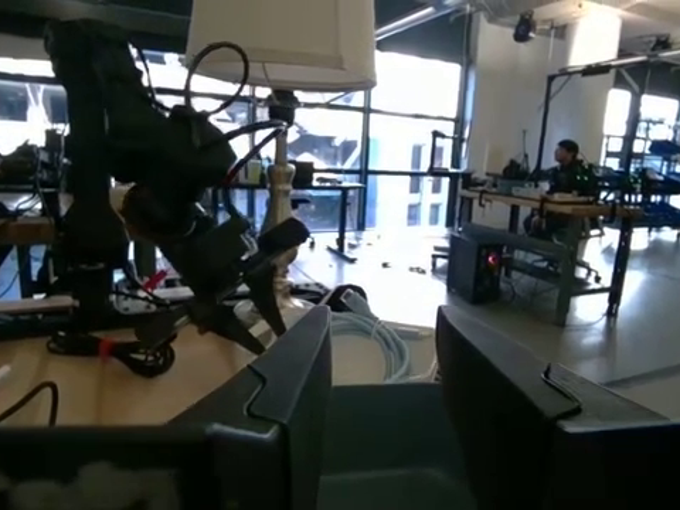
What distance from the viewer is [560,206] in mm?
3308

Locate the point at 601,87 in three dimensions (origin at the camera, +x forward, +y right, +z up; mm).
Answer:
(5025, 2921, 1875)

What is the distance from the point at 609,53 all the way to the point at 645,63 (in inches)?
17.66

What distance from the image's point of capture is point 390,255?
16.131ft

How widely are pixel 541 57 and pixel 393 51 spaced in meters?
1.67

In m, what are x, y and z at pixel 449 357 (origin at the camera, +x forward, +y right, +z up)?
(0.103, 0.025, -0.023)

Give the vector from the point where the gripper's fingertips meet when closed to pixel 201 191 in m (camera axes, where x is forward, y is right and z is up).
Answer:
(0.319, -0.141, 0.076)

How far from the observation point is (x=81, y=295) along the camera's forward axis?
0.66m

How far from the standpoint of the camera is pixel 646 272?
4707 mm

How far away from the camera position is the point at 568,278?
11.080 ft

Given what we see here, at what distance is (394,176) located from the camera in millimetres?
5250

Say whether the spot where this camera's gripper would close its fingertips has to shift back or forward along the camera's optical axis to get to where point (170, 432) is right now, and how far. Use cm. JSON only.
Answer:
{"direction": "back", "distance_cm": 7.3}

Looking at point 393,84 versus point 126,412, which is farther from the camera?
point 393,84

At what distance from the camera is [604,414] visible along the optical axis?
0.199 feet

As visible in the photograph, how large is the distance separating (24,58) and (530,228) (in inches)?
177.96

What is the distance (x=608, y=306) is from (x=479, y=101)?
2.62m

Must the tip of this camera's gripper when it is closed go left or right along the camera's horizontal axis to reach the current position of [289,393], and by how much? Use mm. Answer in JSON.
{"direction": "left", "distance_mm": 21}

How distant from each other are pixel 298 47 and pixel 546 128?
5241 mm

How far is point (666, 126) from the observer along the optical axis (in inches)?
205.63

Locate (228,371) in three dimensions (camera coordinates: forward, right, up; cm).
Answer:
(56.9, -13.7, -14.4)

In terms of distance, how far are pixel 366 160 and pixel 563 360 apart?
3.12 m

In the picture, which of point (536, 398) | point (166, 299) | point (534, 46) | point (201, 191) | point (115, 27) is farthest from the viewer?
point (534, 46)

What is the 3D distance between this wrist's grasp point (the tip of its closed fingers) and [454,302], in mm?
3813

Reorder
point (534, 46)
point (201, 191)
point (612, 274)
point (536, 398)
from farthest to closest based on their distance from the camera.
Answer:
point (534, 46)
point (612, 274)
point (201, 191)
point (536, 398)

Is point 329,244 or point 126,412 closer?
point 126,412

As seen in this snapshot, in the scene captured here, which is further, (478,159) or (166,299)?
(478,159)

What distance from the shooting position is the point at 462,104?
5189 millimetres
